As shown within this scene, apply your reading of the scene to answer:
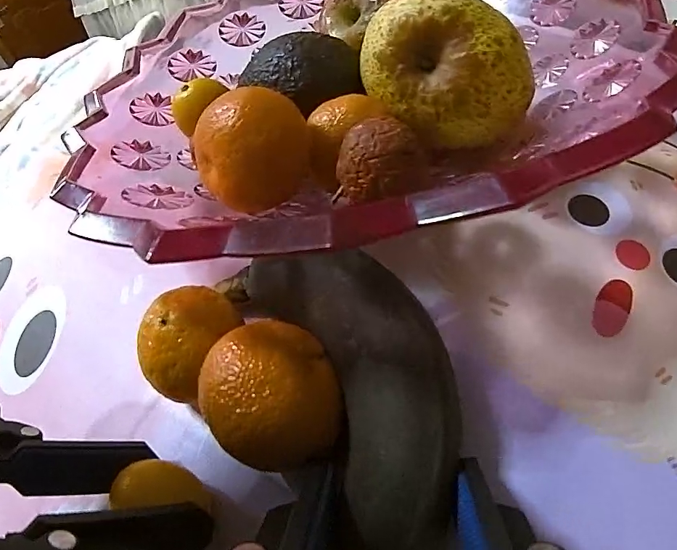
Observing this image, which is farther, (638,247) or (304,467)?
(638,247)

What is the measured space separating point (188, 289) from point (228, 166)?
4.4 centimetres

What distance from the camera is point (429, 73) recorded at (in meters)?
0.153

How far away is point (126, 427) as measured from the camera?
16.3 cm

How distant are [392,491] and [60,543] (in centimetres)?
8.3

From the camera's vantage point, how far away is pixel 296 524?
0.279 feet

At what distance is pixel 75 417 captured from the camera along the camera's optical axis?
17.4 centimetres

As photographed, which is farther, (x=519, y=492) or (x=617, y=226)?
(x=617, y=226)

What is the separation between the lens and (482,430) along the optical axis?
126mm

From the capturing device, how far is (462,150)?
17.1cm

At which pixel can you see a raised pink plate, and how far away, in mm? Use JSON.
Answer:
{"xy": [392, 211], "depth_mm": 92}

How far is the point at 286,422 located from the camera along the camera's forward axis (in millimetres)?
109

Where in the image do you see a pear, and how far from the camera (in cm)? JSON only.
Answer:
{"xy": [446, 70], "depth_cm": 14.8}

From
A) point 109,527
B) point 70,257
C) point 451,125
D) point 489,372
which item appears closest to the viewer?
point 109,527

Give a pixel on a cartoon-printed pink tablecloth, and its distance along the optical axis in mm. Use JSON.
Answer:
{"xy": [645, 363], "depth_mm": 121}

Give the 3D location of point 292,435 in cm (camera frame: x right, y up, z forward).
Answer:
(-1.3, -4.1, 10.9)

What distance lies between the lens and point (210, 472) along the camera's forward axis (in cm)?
14.2

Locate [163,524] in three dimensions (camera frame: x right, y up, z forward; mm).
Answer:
(-51, -66, 101)

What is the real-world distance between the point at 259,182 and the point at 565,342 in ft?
0.375

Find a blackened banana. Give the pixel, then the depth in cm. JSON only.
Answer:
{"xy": [392, 378], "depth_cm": 11.5}
